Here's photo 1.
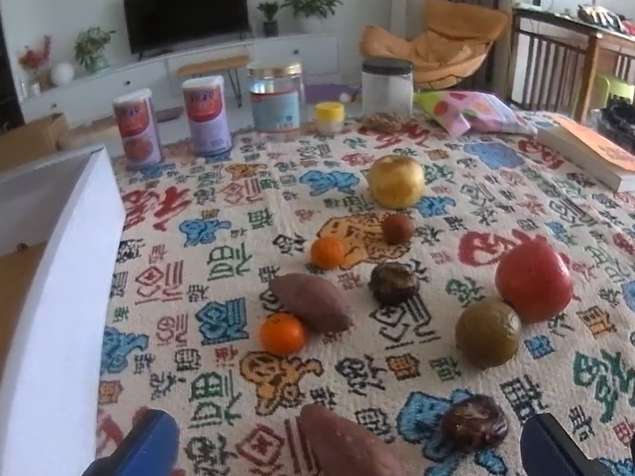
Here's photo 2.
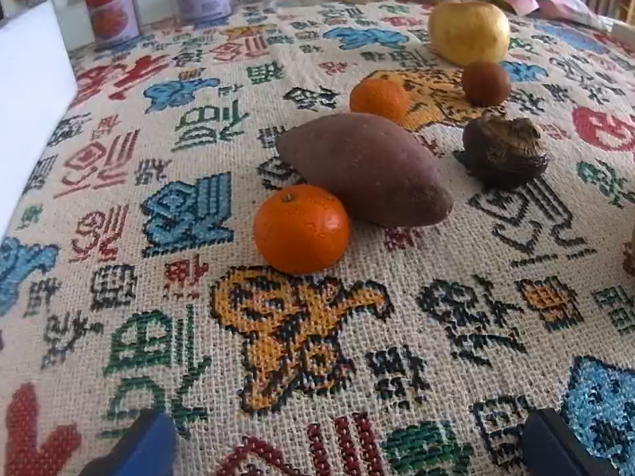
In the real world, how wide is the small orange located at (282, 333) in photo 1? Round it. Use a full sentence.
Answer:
The small orange located at (282, 333) in photo 1 measures 0.04 m across.
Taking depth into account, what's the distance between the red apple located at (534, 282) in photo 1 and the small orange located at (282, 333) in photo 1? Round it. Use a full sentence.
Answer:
Measured point to point, the red apple located at (534, 282) in photo 1 and the small orange located at (282, 333) in photo 1 are 0.20 m apart.
